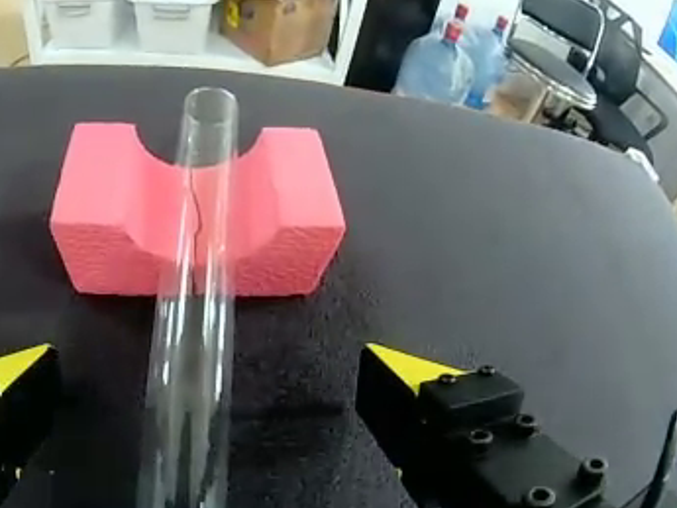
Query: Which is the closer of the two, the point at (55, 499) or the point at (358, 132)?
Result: the point at (55, 499)
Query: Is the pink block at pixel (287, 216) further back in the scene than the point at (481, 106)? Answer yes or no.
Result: no
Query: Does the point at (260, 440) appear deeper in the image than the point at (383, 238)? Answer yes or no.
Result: no
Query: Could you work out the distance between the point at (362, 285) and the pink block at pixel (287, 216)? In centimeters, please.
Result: 5.3 centimeters
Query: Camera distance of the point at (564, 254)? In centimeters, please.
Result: 20.8 centimeters
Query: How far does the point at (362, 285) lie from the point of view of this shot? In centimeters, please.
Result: 15.4 centimeters
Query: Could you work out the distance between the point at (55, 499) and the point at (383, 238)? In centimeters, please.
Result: 14.8 centimeters
